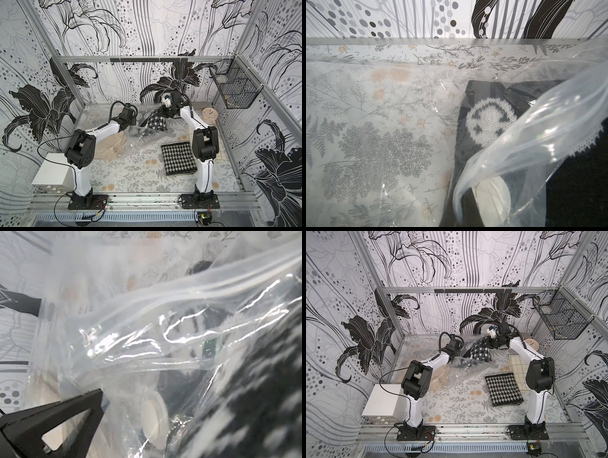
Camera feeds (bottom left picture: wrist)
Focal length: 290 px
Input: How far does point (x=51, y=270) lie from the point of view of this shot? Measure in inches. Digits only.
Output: 26.8
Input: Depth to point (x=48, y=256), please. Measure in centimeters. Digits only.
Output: 74.6
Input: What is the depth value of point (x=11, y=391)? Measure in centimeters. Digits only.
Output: 72.2
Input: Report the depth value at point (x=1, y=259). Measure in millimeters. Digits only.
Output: 699
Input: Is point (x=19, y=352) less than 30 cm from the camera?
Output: no
